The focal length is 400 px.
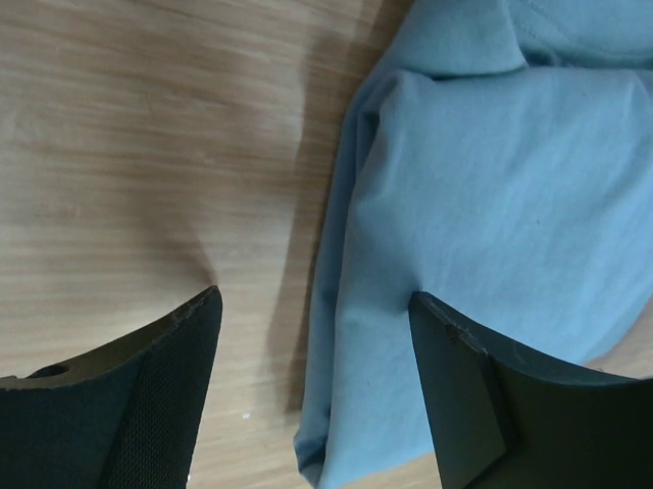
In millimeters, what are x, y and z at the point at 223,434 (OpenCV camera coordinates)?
(-53, 97, 206)

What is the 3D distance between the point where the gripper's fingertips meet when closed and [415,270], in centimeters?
4.0

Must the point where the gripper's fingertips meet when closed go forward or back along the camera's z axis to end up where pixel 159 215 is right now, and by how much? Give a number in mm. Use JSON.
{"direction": "back", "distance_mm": 19}

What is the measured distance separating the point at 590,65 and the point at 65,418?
209 mm

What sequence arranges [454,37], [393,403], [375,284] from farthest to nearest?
[393,403]
[375,284]
[454,37]

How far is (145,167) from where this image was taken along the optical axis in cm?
12.1

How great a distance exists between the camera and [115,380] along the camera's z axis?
70 millimetres

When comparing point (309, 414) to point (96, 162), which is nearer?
point (96, 162)

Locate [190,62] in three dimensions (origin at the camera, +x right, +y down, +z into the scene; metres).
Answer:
(-0.038, -0.051, 0.111)

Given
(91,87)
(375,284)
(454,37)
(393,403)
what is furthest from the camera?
(393,403)

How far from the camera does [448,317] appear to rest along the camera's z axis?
0.112m

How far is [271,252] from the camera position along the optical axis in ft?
0.514

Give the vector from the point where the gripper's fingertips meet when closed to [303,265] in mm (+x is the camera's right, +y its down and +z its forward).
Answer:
(-7, -10, 17)

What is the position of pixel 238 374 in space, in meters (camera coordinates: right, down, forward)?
(-0.041, 0.059, 0.186)

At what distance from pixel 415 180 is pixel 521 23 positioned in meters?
0.067

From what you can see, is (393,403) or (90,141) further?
(393,403)

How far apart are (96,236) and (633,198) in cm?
24.7

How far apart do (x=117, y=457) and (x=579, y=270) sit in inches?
8.96

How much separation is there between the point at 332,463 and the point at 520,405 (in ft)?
0.476

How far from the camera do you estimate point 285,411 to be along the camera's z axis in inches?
8.52

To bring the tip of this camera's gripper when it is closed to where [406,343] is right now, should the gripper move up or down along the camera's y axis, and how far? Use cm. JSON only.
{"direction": "down", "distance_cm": 2.3}

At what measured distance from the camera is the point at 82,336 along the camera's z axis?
142mm

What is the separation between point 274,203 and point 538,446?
0.357ft

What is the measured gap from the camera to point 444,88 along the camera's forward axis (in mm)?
133

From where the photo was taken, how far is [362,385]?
0.171 m

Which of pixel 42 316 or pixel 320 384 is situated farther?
pixel 320 384

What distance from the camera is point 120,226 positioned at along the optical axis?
12.7 centimetres
